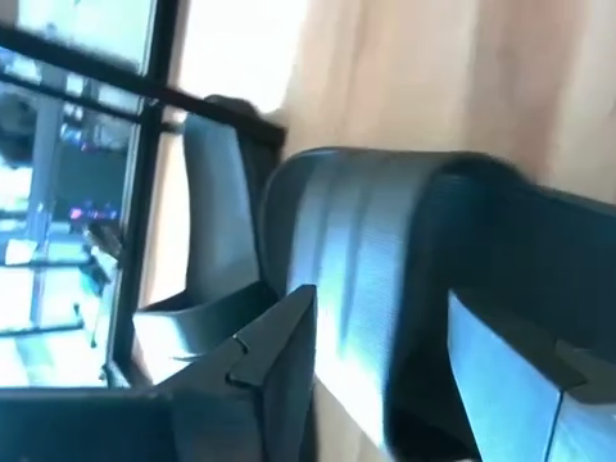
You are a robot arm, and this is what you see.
Would you say the point at x=68, y=188 sits under 510 centimeters away from the camera?
yes
Measure the straight-line distance from the point at x=284, y=374 to the point at x=140, y=94.
17.9 centimeters
Checking: how far is the point at x=467, y=113 from my camera right now?
16.9 centimeters
Estimate the camera's range to the point at x=140, y=94.
20.6 centimeters
Which one is more distant from the lens: the point at x=512, y=99 or the point at x=284, y=374?
the point at x=512, y=99
Check: the point at x=57, y=141 nearer than 100 centimeters to camera?
no
What's the depth to the point at x=606, y=186?
12.8 centimeters
how far away is the point at x=68, y=188 from the point at x=606, y=186
311.0 centimeters
